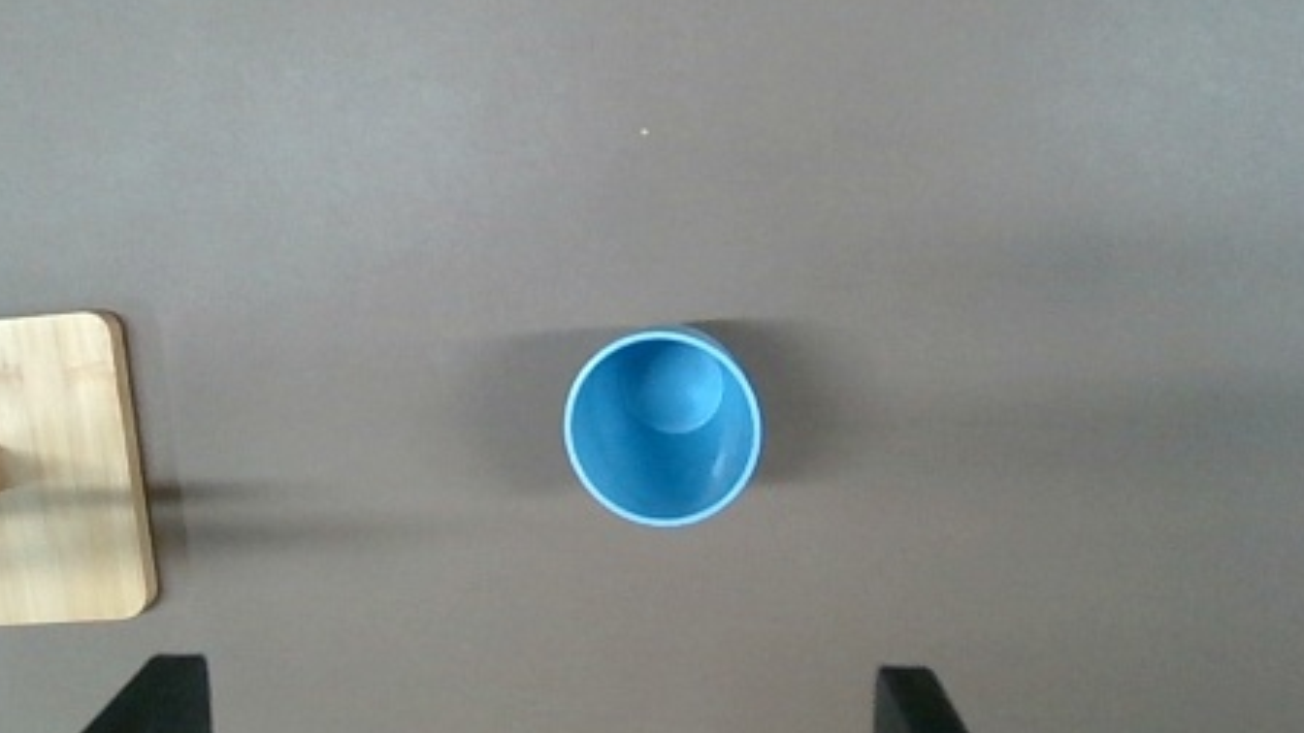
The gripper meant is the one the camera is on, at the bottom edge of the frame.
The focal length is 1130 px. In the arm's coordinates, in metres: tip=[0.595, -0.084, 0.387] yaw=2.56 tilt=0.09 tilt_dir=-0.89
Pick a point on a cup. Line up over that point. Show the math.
Cup: at (659, 405)
Going straight down, the gripper lands at: (660, 380)
Gap right in the picture ≈ -0.001 m
Gap up in the picture ≈ -0.013 m
Picture right, in the arm's axes = (cos(yaw), sin(yaw)) = (cos(2.56), sin(2.56)) = (-0.836, 0.549)
Picture up, in the arm's axes = (-sin(yaw), cos(yaw)) = (-0.549, -0.836)
Move = gap right × picture right + gap up × picture up = -0.001 × (-0.836, 0.549) + (-0.013) × (-0.549, -0.836) = (0.008, 0.010) m
Goal = tip + move = (0.595, -0.084) + (0.008, 0.010) = (0.603, -0.074) m
Distance to move = √(0.008² + 0.010²) = 0.013 m
Lined up before the move (within 0.02 m)? 0.013 < 0.02, so yes
